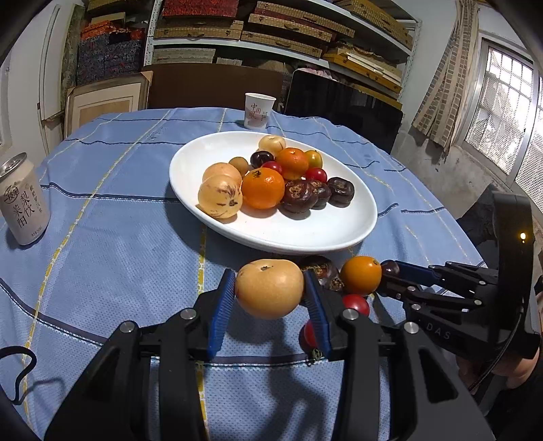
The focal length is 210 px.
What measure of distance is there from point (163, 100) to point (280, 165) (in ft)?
3.849

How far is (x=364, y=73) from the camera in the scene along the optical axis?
3.532 ft

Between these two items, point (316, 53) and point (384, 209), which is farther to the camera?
point (316, 53)

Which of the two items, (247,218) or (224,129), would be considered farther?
(224,129)

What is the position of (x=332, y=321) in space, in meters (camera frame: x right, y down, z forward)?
(0.025, 0.038, 0.073)

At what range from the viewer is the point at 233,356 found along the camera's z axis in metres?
0.118

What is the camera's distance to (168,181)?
0.242 m

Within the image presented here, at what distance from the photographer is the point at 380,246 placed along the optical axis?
235 millimetres

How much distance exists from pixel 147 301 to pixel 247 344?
8.1cm

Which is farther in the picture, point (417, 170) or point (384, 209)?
point (417, 170)

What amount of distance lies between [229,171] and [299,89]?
1183 millimetres

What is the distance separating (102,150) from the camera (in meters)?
0.269

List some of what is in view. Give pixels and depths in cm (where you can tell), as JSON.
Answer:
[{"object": "dark water chestnut", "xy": [321, 270]}, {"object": "blue striped cloth", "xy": [119, 237], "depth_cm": 16.3}, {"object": "white oval plate", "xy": [305, 234], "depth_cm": 21.1}, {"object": "drink can", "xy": [22, 200]}, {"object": "orange fruit", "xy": [360, 275], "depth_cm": 15.7}, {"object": "paper cup", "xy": [260, 111], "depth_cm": 42.3}]

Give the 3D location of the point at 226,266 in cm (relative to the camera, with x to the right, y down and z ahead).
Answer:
(-3.5, 3.6, 17.1)

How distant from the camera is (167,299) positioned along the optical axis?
0.450 ft

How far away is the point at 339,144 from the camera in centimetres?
52.3

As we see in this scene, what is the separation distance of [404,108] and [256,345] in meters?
1.998

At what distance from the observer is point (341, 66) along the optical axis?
1082 millimetres
